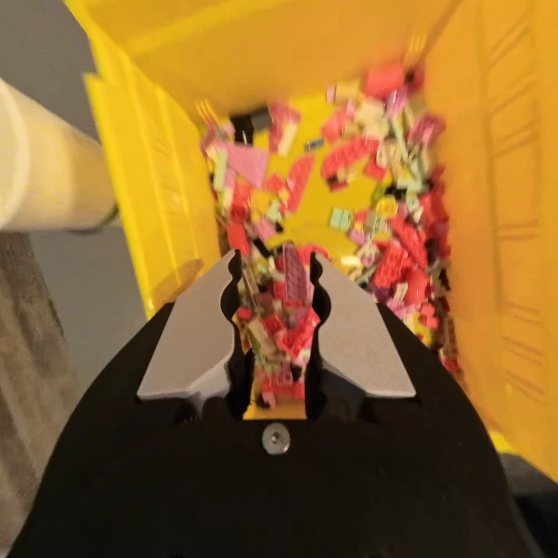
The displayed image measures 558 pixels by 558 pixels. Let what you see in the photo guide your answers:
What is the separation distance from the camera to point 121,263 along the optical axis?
23.5 cm

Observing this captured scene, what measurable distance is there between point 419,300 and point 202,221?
18.4 cm

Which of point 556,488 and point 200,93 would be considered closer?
point 200,93

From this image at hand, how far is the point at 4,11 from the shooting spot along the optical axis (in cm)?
21.3

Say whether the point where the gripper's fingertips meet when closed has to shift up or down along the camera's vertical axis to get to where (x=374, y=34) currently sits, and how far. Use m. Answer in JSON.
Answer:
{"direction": "up", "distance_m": 0.138}

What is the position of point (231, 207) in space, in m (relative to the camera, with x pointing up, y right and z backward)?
(0.062, -0.042, -0.204)

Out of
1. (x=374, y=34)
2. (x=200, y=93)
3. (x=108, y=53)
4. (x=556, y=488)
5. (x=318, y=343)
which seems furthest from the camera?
(x=556, y=488)

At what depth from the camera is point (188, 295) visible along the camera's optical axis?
97mm

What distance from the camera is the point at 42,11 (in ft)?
0.69

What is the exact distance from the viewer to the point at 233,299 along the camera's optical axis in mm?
103

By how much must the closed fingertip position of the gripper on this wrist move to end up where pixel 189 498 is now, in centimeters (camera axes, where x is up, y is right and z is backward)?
(-5.5, -1.6, 11.0)

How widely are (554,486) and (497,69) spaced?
1.092 ft

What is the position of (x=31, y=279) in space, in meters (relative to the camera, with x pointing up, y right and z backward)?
(-0.003, -1.159, -1.095)

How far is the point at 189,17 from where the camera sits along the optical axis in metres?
0.12

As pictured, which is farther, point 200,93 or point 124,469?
point 200,93

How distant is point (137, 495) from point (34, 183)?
0.516 ft

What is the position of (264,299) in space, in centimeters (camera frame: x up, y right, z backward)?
(-1.8, -1.3, -21.4)

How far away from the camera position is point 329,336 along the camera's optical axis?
0.08 m

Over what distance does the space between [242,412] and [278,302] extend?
3.59 inches

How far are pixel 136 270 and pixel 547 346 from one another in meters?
0.22

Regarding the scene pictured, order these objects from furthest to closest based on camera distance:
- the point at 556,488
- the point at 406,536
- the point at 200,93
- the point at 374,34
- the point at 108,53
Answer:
1. the point at 556,488
2. the point at 200,93
3. the point at 374,34
4. the point at 108,53
5. the point at 406,536

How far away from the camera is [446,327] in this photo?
193 millimetres

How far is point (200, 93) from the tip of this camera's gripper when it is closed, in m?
0.13

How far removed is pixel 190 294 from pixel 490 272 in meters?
0.18

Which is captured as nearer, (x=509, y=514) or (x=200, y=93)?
(x=509, y=514)

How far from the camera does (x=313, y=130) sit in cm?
19.3

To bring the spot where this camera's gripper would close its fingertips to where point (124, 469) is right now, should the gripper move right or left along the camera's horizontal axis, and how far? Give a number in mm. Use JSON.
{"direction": "left", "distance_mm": 30}
